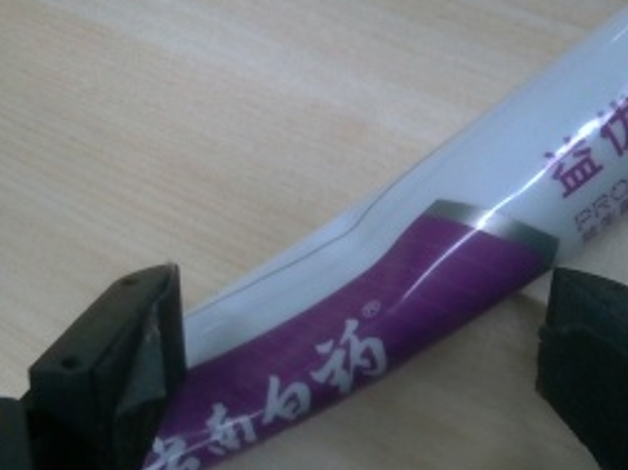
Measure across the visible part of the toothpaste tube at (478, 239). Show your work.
Physical size: about 3.0 cm
Opposite edges: (428, 158), (512, 294)
Size in the image = sqrt((512 - 428)^2 + (294 - 158)^2) = 160 px
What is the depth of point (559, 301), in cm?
8.7
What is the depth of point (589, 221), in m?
0.094
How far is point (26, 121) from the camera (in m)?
0.151
